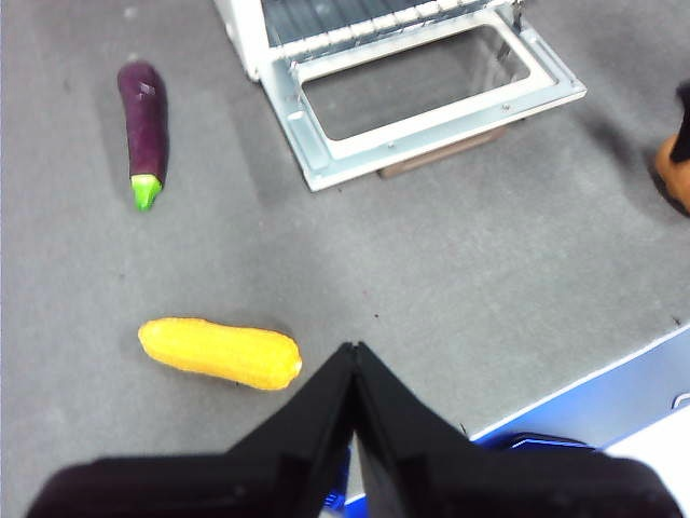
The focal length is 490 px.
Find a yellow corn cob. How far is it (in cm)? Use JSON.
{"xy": [260, 358], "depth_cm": 38.0}
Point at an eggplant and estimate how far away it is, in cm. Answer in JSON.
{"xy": [140, 83], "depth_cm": 49.6}
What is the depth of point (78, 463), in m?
0.390
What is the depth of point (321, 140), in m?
0.452
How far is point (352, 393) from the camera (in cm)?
10.9
